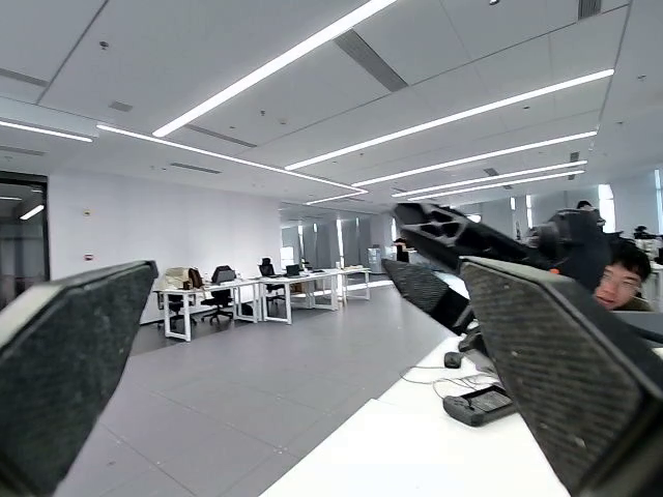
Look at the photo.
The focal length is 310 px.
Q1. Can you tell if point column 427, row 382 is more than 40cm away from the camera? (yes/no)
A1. Yes

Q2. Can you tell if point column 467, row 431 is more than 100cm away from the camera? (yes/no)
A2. No

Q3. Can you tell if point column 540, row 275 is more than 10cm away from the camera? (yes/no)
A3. No

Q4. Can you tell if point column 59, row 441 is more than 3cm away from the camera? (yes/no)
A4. Yes

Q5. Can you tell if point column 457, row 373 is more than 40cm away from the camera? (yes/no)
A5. Yes

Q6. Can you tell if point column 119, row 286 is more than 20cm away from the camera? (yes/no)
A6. No

